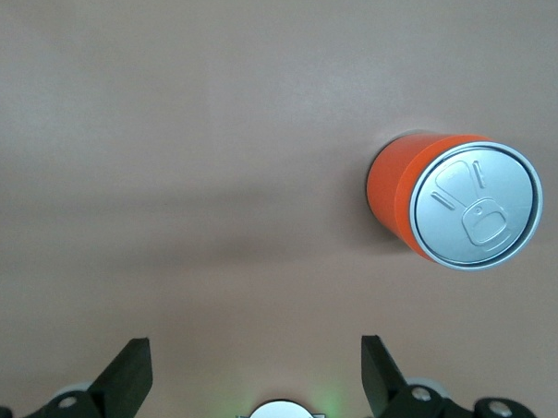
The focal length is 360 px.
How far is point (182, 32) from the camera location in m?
0.591

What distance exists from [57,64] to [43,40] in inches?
1.66

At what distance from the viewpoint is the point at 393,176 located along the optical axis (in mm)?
501

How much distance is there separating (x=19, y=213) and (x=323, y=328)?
615 mm

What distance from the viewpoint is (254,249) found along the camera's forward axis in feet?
2.191

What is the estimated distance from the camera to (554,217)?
2.105 ft

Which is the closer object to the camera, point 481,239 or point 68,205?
point 481,239

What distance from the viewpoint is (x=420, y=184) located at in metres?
0.435

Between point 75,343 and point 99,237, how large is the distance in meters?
0.238

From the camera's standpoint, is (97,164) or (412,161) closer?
(412,161)

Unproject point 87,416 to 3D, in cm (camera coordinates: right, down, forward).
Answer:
(-5.5, 5.9, 10.1)

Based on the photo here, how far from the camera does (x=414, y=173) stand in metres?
0.448

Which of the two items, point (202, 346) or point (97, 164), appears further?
point (202, 346)

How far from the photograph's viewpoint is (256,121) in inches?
24.35

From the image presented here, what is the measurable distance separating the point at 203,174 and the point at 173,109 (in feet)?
0.405

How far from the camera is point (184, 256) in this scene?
26.51 inches

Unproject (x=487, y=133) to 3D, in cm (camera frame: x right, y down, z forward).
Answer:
(36.1, -13.1, 61.4)

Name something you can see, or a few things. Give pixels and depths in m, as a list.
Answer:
- orange can (454, 206): 0.435 m
